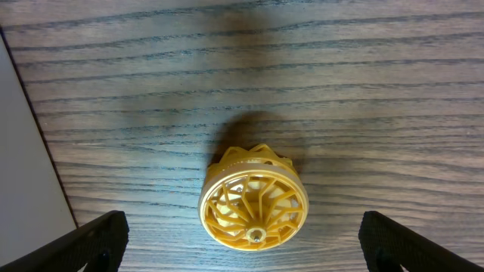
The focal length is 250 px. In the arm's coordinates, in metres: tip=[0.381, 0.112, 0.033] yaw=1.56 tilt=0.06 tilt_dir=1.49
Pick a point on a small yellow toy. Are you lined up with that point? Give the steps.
Small yellow toy: pixel (252, 202)
Where the gripper would land: (237, 203)
Gap right in the picture ≈ 0.006 m
Gap up in the picture ≈ -0.002 m
Picture right, in the arm's axes = (cos(yaw), sin(yaw)) = (cos(1.56), sin(1.56)) = (0.011, 1.000)
Picture up, in the arm's axes = (-sin(yaw), cos(yaw)) = (-1.000, 0.011)
Move = gap right · picture right + gap up · picture up = 0.006 · (0.011, 1.000) + (-0.002) · (-1.000, 0.011) = (0.002, 0.006) m
New position = tip + move = (0.381, 0.112) + (0.002, 0.006) = (0.383, 0.118) m
Length of the move = √(0.002² + 0.006²) = 0.006 m
Lined up (within 0.02 m)? 0.006 < 0.02, so yes
